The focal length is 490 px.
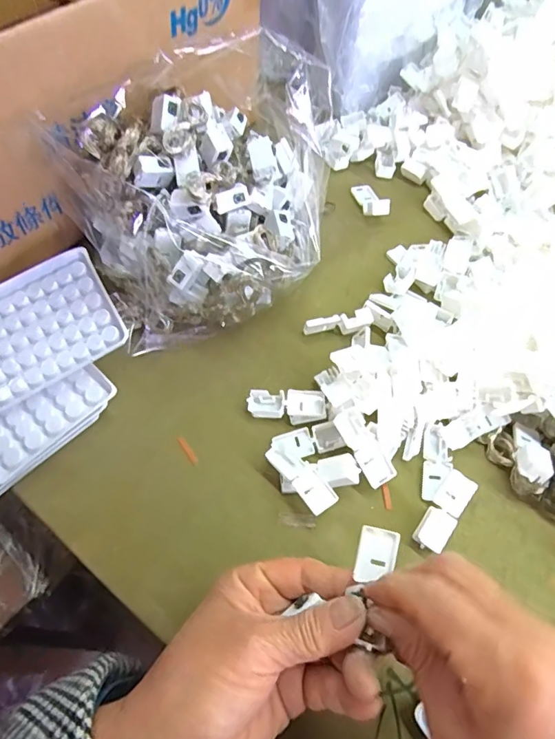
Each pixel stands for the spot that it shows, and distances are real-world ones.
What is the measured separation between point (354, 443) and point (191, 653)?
0.543 ft

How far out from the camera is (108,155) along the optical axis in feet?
1.13

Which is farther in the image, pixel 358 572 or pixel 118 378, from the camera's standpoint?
pixel 118 378

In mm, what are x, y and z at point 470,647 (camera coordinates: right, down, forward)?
(70, 101, 179)

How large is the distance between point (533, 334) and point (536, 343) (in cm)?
1.1

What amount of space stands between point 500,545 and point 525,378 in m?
0.12

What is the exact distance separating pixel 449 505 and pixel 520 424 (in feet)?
0.30

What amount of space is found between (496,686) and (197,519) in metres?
0.20

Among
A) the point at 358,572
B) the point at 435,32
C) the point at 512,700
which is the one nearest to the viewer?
the point at 512,700

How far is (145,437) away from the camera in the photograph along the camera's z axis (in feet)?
1.12

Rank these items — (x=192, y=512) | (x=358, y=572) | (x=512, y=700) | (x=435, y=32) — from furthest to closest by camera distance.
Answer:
(x=435, y=32) → (x=192, y=512) → (x=358, y=572) → (x=512, y=700)

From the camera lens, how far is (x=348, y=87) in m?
0.51

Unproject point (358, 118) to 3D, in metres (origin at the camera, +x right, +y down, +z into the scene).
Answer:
(0.086, -0.267, 0.524)

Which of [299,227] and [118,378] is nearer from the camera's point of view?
[118,378]

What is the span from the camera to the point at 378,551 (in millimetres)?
248

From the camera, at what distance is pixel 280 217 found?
37.7 cm

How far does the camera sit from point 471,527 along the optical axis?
334mm

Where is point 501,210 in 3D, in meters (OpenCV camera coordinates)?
(0.218, -0.154, 0.480)

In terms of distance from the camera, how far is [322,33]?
1.532 feet

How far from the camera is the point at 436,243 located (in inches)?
17.58

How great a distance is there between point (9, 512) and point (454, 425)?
32.8 centimetres

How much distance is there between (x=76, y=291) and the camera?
35.8cm

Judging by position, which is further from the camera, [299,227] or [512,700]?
[299,227]
